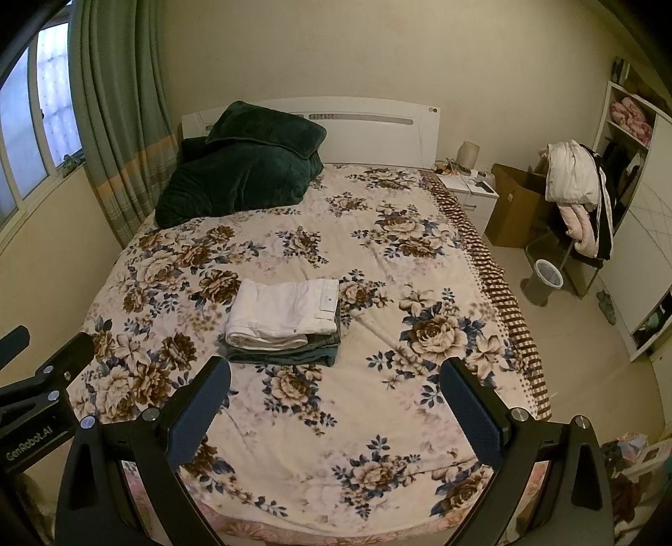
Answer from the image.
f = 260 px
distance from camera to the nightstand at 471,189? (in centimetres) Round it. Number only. 152
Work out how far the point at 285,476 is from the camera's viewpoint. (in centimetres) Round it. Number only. 48
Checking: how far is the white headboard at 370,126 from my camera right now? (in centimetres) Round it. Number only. 143
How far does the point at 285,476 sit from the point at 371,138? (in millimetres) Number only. 1759
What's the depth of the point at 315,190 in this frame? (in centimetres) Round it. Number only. 130
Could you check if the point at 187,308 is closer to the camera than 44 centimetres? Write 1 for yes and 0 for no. 0
